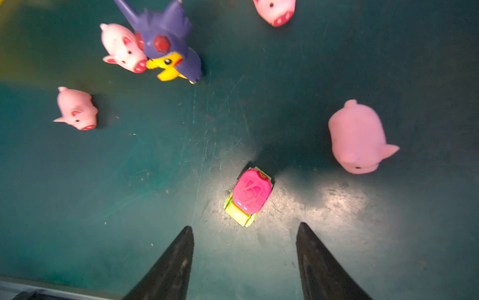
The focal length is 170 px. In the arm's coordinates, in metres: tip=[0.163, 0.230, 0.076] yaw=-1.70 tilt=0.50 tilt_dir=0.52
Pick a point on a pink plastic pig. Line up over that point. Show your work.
Pink plastic pig: pixel (361, 148)
Spot straight below the gripper: (254, 211)
Offset right in the picture ≈ 0.070 m
Offset up in the picture ≈ 0.045 m
Picture right, in the arm's axes = (cos(yaw), sin(yaw)) = (cos(-1.70), sin(-1.70)) = (-0.129, -0.992)
Picture up, in the arm's axes = (-sin(yaw), cos(yaw)) = (0.992, -0.129)
Move = offset right × picture right + offset up × picture up = 0.070 × (-0.129, -0.992) + 0.045 × (0.992, -0.129) = (0.036, -0.075) m
Goal = tip + move = (0.163, 0.230) + (0.036, -0.075) = (0.199, 0.155) m
Length of the move = √(0.036² + (-0.075)²) = 0.083 m
Lined up to begin with (within 0.02 m)? 0.083 ≥ 0.02, so no
